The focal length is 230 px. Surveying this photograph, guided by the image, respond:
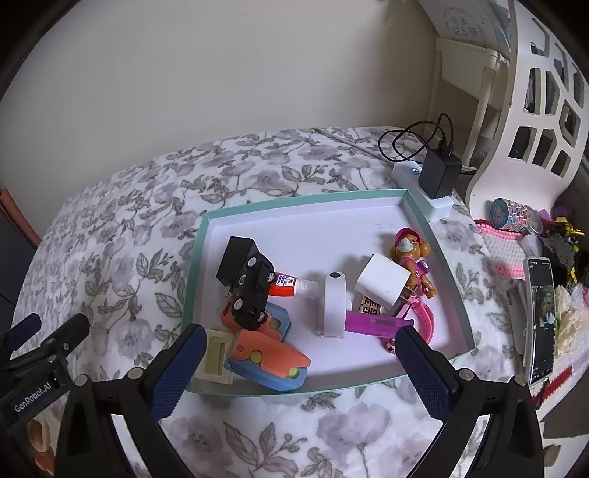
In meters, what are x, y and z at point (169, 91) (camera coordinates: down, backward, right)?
(-0.422, -0.379, -0.324)

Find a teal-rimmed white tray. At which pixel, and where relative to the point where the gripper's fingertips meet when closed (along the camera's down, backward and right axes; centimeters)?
(294,233), offset (-7.0, -16.3, -0.6)

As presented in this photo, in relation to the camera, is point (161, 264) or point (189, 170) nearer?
point (161, 264)

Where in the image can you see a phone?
(541, 316)

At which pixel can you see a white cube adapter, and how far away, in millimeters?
(383, 283), 195 millimeters

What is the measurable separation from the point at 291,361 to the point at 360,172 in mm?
308

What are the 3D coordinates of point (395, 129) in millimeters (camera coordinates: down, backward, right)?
(-318, -451, 237)

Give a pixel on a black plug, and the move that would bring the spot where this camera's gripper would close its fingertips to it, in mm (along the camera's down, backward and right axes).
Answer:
(438,177), offset (-145, -113, 182)

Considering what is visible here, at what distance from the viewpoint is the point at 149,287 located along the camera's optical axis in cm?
26.8

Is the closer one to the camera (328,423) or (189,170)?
(328,423)

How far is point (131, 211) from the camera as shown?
0.368 meters

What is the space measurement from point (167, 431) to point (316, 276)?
252 millimetres

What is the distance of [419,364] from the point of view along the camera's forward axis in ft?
0.254

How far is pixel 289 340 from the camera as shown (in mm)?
216

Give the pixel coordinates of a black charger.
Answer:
(235, 257)

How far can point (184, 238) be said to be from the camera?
0.311 metres

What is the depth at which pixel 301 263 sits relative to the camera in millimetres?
266

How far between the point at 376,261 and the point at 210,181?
329 millimetres

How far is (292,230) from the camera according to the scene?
294 mm

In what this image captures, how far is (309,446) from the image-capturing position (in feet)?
0.511

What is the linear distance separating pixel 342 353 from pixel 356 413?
0.063m

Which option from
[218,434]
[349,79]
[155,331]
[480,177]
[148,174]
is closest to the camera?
[218,434]

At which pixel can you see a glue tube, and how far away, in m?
(290, 287), 0.227 m
